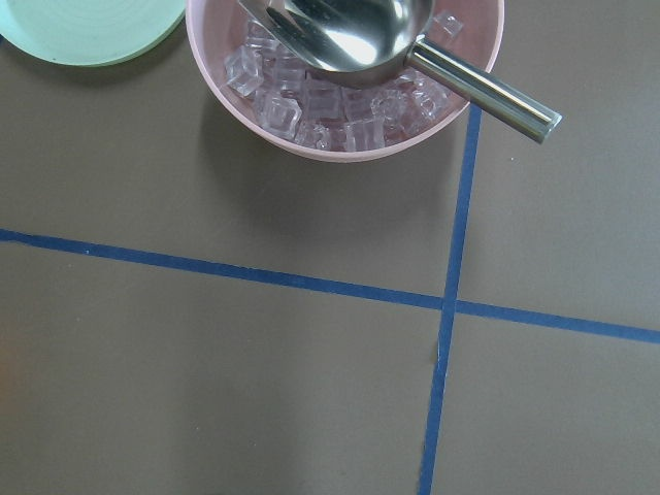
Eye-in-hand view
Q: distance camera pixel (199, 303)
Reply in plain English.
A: Looking through the camera, pixel (199, 303) is about 37.1 centimeters away.
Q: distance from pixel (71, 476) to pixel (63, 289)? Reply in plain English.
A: The direct distance between pixel (71, 476) and pixel (63, 289) works out to 14.2 centimeters.
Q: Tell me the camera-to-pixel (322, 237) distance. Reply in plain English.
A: From the lens, pixel (322, 237) is about 37.7 centimeters away.
